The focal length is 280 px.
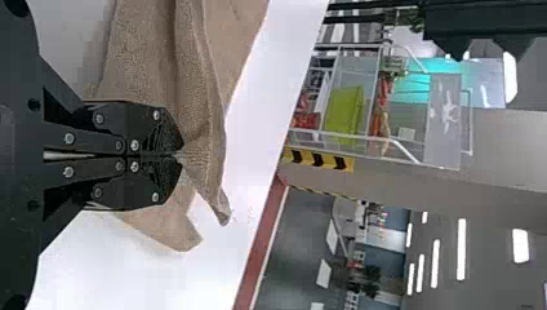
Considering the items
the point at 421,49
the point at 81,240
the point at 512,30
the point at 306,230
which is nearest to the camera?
the point at 81,240

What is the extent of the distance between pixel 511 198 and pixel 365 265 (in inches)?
488.11

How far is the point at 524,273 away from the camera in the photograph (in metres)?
3.186

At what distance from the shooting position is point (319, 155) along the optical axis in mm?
2396

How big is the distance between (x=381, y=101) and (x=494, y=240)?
148.72 inches

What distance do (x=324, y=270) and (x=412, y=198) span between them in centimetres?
512.0

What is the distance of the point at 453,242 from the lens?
6.169 metres

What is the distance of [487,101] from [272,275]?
9.202 ft

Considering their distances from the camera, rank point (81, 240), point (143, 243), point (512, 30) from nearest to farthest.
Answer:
1. point (81, 240)
2. point (143, 243)
3. point (512, 30)

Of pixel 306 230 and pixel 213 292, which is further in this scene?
pixel 306 230

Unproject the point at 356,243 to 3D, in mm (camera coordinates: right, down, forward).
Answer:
(3733, 4238, 13212)

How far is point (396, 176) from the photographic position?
2198mm

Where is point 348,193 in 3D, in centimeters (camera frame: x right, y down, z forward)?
(71.3, 39.3, 280.5)

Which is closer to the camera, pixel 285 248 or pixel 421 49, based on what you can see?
pixel 285 248

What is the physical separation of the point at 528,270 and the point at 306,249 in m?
2.885

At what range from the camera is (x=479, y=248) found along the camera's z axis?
4629 millimetres

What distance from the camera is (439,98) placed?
6.003 ft

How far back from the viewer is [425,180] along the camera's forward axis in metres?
2.123

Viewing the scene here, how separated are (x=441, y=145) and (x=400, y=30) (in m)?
9.116

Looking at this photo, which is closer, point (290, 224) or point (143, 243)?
point (143, 243)

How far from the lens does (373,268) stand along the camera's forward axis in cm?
1302.9

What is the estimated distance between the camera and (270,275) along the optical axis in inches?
127.71

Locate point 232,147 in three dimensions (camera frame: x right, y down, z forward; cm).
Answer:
(-8.1, -1.1, 50.5)
